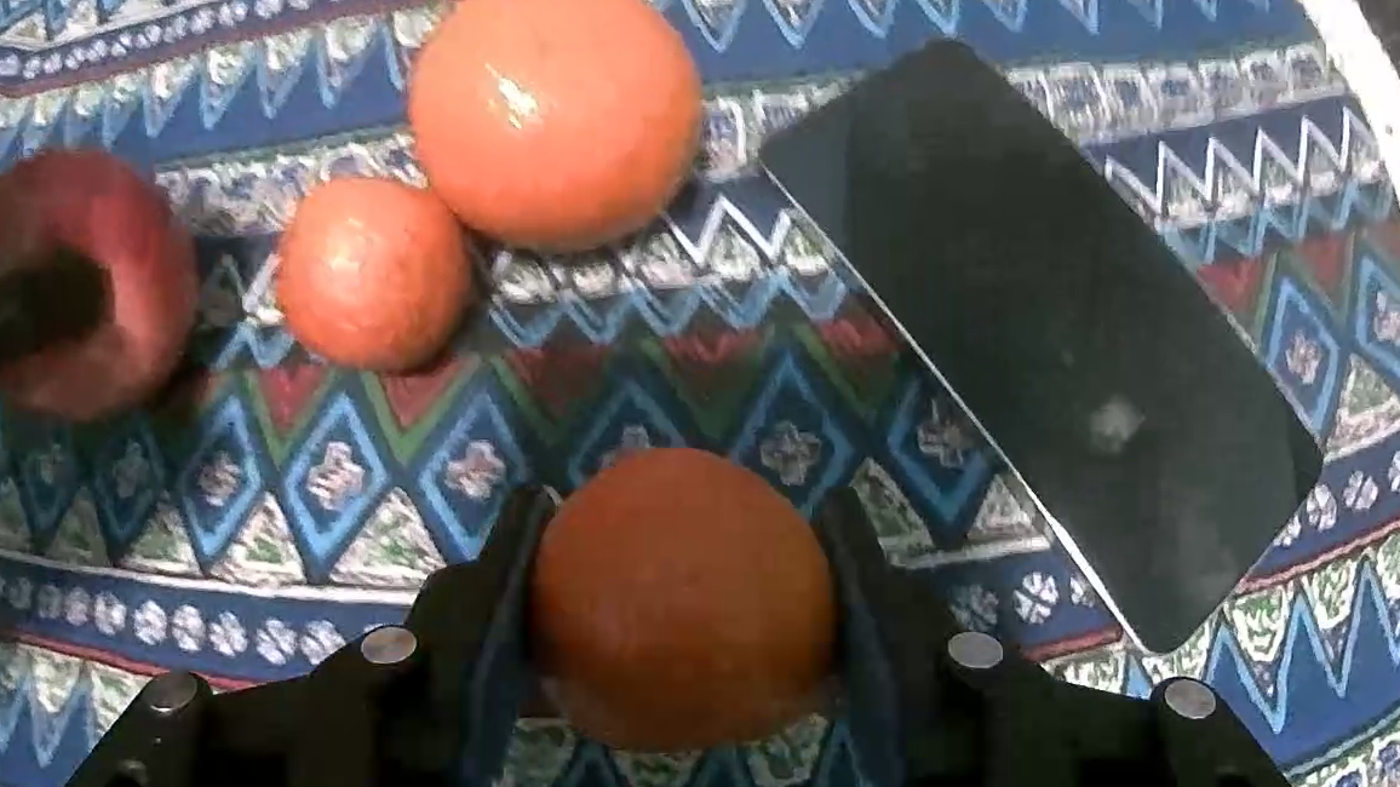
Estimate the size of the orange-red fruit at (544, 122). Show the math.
Physical size ≈ 6.1 cm
Edges: (455, 211), (656, 11)
Apparent size = √((656 − 455)² + (211 − 11)²) = 284 px
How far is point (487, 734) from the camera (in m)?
0.069
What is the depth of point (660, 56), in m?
0.150
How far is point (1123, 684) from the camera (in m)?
0.129
